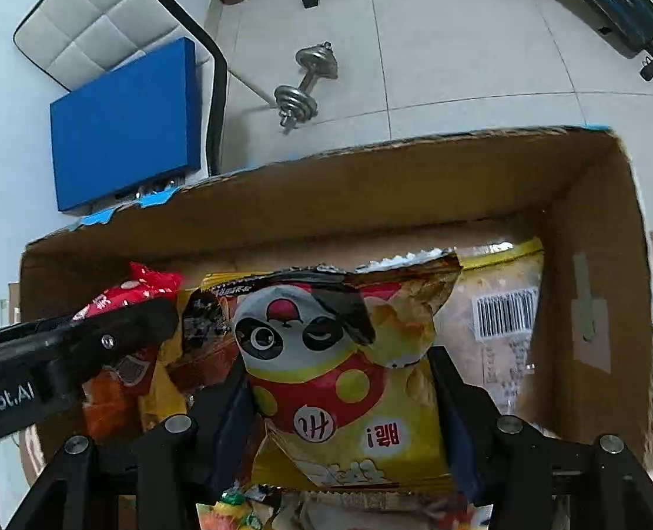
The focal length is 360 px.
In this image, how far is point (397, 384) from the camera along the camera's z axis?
0.090m

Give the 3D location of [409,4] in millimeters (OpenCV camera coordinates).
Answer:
(307, -1003, 1096)

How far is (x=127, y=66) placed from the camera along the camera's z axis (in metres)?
0.670

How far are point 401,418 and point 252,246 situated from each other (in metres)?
0.185

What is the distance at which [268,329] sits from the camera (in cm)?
9.2

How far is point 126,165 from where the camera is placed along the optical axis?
2.305 feet

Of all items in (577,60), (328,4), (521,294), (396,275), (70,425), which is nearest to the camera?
(396,275)

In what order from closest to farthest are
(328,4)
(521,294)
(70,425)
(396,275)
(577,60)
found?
(396,275), (521,294), (70,425), (577,60), (328,4)

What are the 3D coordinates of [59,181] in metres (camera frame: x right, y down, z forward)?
(-0.705, -0.214, 0.738)

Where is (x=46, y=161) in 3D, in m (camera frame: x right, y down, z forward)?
(-0.744, -0.266, 0.710)

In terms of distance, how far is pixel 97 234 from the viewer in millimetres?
184

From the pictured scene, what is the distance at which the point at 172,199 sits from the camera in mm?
145

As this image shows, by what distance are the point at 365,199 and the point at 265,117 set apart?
1.179 metres

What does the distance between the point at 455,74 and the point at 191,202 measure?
1.135 metres

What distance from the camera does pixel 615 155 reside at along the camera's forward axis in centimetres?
9.1

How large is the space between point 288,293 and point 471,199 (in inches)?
4.68

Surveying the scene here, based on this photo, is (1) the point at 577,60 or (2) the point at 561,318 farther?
(1) the point at 577,60

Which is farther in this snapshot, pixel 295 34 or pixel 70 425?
pixel 295 34

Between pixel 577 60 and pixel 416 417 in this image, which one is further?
pixel 577 60

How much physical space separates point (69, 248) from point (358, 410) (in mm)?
230

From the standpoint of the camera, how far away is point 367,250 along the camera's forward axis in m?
0.232

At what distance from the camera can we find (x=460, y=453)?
0.075 meters

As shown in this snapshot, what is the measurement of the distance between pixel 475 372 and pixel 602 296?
71mm
